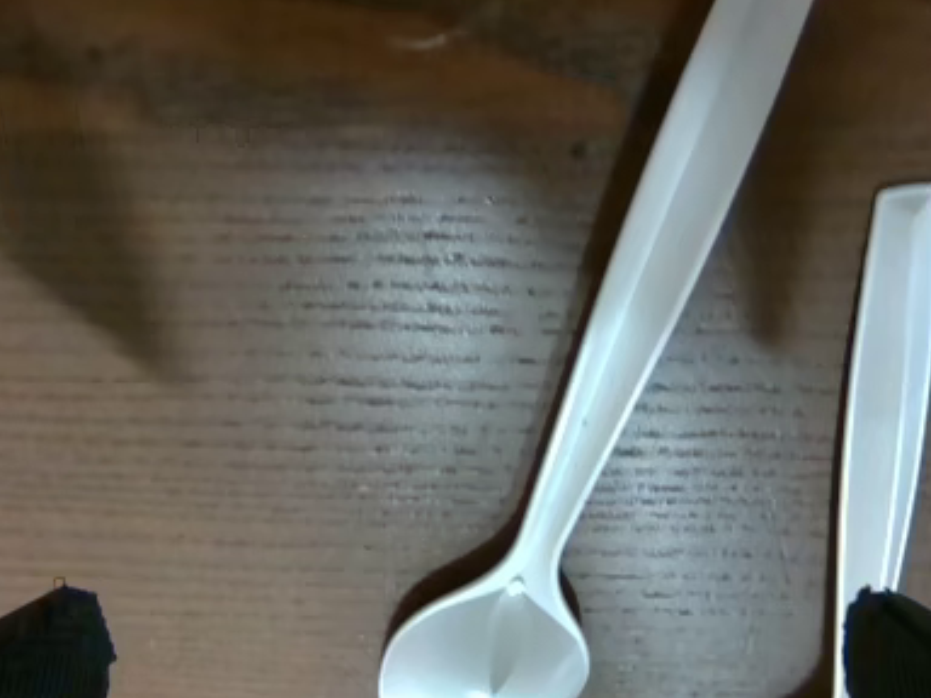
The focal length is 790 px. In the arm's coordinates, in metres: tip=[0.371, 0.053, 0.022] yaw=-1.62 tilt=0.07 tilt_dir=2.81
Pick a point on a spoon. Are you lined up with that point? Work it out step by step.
Spoon: pixel (486, 670)
Going straight down, the gripper lands at: (465, 462)
Gap right in the image: about 0.004 m
Gap up in the image: about -0.047 m
Image right, in the arm's axes = (cos(yaw), sin(yaw)) = (cos(-1.62), sin(-1.62)) = (-0.049, -0.999)
Image up, in the arm's axes = (-sin(yaw), cos(yaw)) = (0.999, -0.049)
Move = gap right * image right + gap up * image up = 0.004 * (-0.049, -0.999) + (-0.047) * (0.999, -0.049) = (-0.047, -0.002) m
Goal = tip + move = (0.371, 0.053) + (-0.047, -0.002) = (0.324, 0.051) m
Distance to move = sqrt((-0.047)^2 + (-0.002)^2) = 0.047 m
Lined up (within 0.02 m)? 0.047 >= 0.02, so no
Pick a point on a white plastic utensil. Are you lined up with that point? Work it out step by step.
White plastic utensil: pixel (900, 284)
Going straight down, the gripper lands at: (465, 462)
Gap right in the image: about 0.058 m
Gap up in the image: about 0.033 m
Image right, in the arm's axes = (cos(yaw), sin(yaw)) = (cos(-1.62), sin(-1.62)) = (-0.049, -0.999)
Image up, in the arm's axes = (-sin(yaw), cos(yaw)) = (0.999, -0.049)
Move = gap right * image right + gap up * image up = 0.058 * (-0.049, -0.999) + 0.033 * (0.999, -0.049) = (0.030, -0.060) m
Goal = tip + move = (0.371, 0.053) + (0.030, -0.060) = (0.401, -0.007) m
Distance to move = sqrt(0.030^2 + (-0.060)^2) = 0.067 m
Lined up (within 0.02 m)? 0.067 >= 0.02, so no
